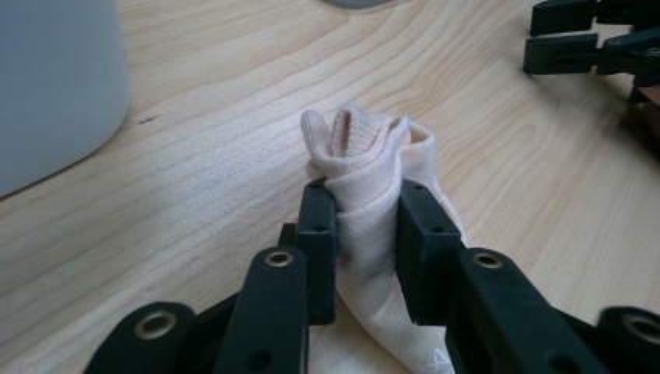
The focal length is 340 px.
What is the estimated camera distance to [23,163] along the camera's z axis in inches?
3.74

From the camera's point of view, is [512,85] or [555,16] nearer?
[512,85]

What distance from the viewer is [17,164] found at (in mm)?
94

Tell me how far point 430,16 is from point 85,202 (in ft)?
0.74

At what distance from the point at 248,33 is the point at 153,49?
4.5 centimetres

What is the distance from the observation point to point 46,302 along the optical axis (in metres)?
0.10

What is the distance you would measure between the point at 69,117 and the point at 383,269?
0.10m

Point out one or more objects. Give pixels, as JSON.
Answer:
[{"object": "cream knitted cloth", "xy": [366, 147]}]

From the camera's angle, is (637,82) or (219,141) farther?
(637,82)

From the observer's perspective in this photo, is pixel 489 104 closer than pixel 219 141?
No

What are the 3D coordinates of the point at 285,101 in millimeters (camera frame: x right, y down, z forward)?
(-21, -39, 156)

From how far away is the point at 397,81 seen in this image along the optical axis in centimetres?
18.8

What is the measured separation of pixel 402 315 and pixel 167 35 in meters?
0.15

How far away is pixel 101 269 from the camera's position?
10.3 cm

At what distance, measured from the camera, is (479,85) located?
0.21 m

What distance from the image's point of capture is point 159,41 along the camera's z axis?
147 mm

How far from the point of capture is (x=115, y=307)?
0.10 meters

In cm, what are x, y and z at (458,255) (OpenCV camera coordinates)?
(2.7, 1.4, 7.2)
